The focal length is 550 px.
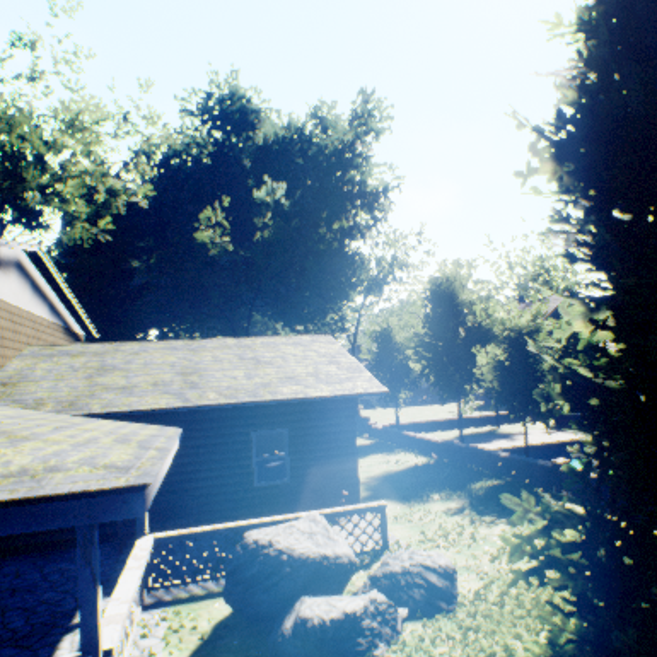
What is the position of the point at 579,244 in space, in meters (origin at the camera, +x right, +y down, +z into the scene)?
(3.30, -1.09, 6.89)

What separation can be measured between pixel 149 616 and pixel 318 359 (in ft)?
33.5

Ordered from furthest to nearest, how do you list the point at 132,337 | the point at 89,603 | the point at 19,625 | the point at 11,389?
the point at 132,337
the point at 11,389
the point at 19,625
the point at 89,603

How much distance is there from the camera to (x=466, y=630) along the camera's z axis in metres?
7.69

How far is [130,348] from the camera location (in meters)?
20.0

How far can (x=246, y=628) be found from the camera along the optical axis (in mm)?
8752

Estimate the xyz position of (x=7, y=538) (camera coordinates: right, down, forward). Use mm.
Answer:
(-7970, 5334, 14534)

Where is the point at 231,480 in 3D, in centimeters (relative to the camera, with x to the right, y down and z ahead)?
(-269, 436, 1575)

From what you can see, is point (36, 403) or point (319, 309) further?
point (319, 309)

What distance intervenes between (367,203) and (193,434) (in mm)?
45497

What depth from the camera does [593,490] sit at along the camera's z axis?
443cm

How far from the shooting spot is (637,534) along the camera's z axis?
4.59 meters

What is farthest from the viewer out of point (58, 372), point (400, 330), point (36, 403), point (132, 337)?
point (132, 337)

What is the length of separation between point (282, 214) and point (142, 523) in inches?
1579

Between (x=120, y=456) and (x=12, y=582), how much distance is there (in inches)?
290

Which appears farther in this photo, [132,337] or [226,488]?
[132,337]

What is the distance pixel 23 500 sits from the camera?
559cm

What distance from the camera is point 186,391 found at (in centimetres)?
1529

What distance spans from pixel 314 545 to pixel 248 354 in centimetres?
1087

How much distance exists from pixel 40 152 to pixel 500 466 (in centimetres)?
3188

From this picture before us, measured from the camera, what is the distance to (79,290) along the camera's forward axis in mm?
50238

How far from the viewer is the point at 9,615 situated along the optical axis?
10.5 m

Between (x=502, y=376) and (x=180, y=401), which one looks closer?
(x=180, y=401)
